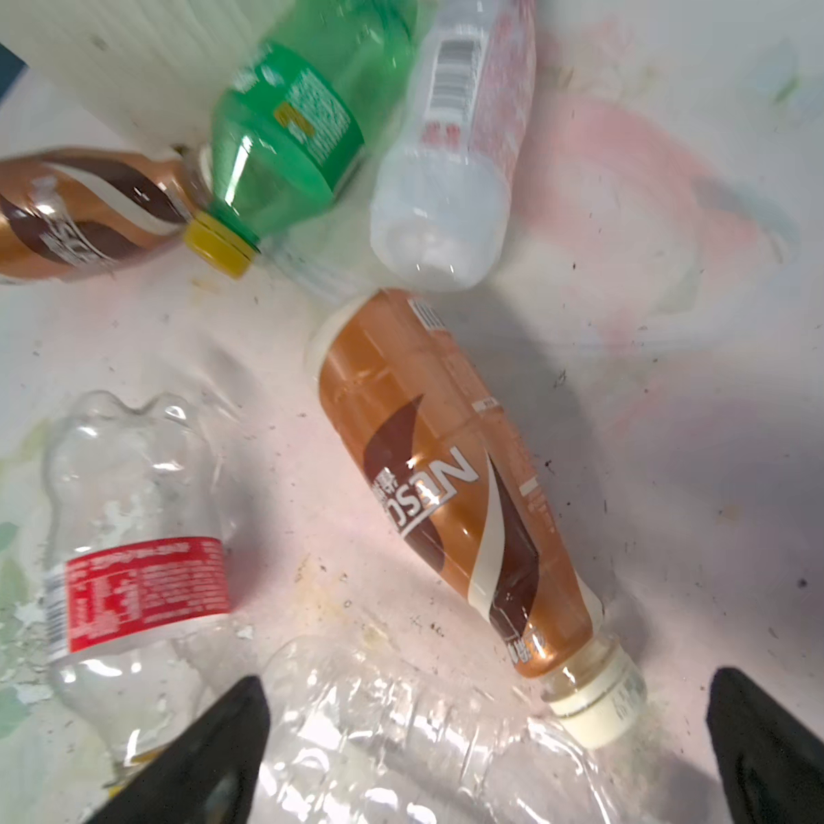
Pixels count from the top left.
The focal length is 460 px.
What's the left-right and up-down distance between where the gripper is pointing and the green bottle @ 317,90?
Left: 7.3 centimeters, up: 12.3 centimeters.

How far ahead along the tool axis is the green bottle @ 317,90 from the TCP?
19.6 centimeters.

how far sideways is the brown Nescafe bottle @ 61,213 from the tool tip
Left: 21.7 centimeters.

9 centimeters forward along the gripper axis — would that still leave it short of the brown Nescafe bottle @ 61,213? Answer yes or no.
Yes.

